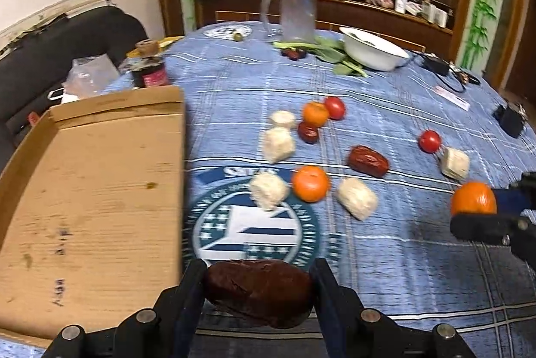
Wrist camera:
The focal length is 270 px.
Can the hand, opened 1.4 centimetres, get around the orange @ (309, 181)? Return a boolean.
false
